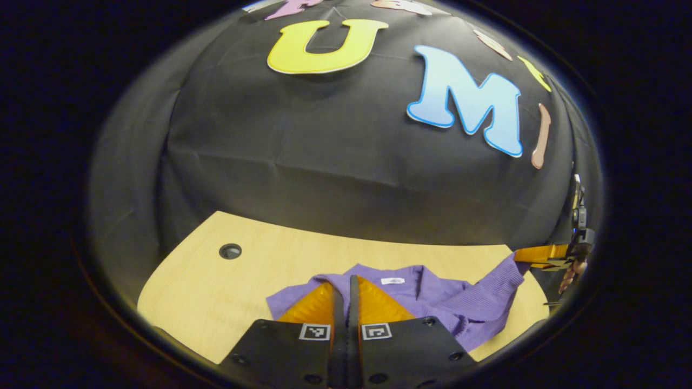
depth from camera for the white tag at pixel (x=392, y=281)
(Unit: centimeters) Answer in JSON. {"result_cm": 34}
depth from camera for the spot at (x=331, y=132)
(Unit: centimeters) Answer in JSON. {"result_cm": 38}
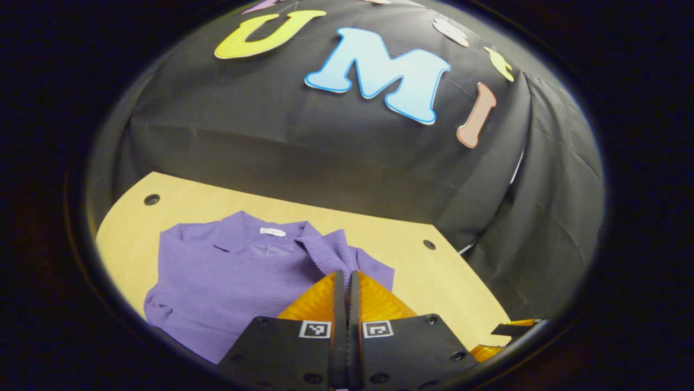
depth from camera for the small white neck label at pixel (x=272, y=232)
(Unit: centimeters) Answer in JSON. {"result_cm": 35}
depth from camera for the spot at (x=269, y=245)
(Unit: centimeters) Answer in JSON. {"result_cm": 31}
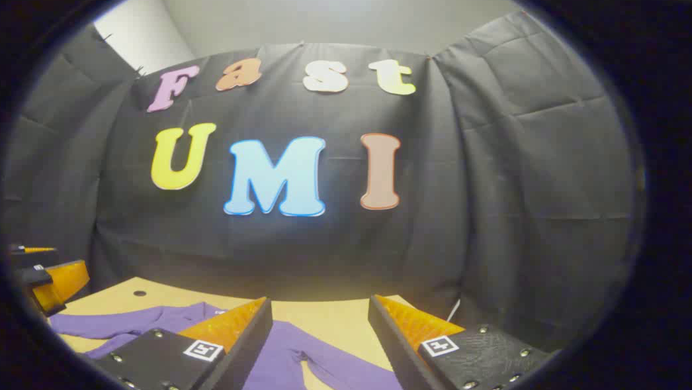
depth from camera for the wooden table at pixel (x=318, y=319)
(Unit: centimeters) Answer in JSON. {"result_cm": 52}
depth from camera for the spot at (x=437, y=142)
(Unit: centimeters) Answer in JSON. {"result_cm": 80}
